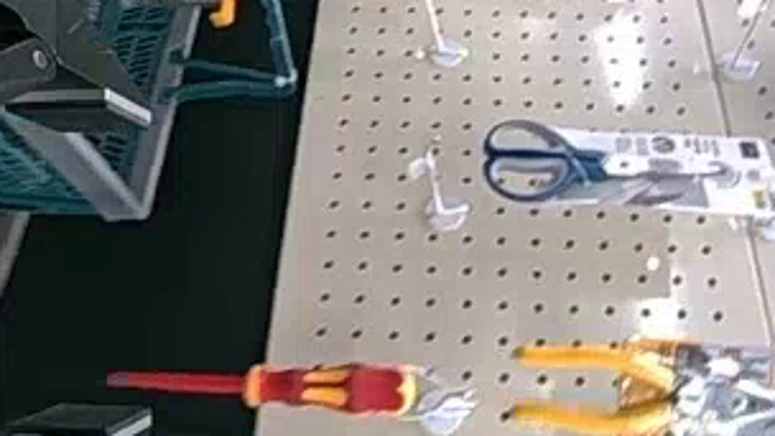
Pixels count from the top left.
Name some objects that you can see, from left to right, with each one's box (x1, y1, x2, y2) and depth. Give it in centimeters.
orange handled tool: [107, 365, 418, 416]; 32.9 cm
white pegboard hook: [405, 370, 479, 436]; 41.6 cm
white pegboard hook: [408, 138, 472, 232]; 47.2 cm
dark blue scissors: [484, 120, 724, 207]; 39.8 cm

